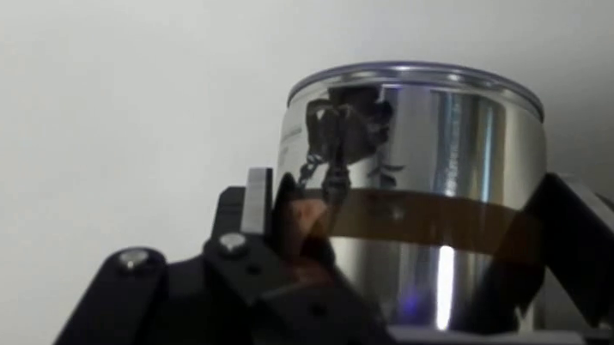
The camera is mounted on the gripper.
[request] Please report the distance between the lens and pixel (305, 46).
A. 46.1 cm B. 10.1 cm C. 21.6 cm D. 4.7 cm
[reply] C
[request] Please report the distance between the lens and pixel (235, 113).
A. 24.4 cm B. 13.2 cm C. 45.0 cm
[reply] A
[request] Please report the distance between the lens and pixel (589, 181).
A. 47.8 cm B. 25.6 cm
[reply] B
